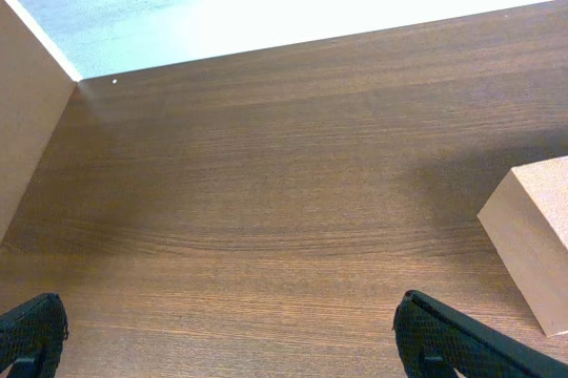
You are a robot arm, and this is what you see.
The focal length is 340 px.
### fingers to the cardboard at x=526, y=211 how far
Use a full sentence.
Distance from the claw tips to the cardboard at x=526, y=211 is estimated at 32.9 centimeters.

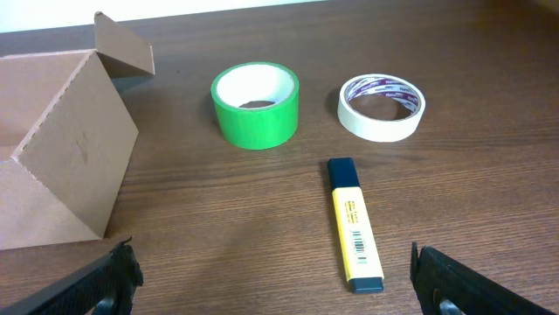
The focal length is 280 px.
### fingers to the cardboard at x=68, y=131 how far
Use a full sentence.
Distance from the claw tips to the cardboard is estimated at 19.5 centimeters.

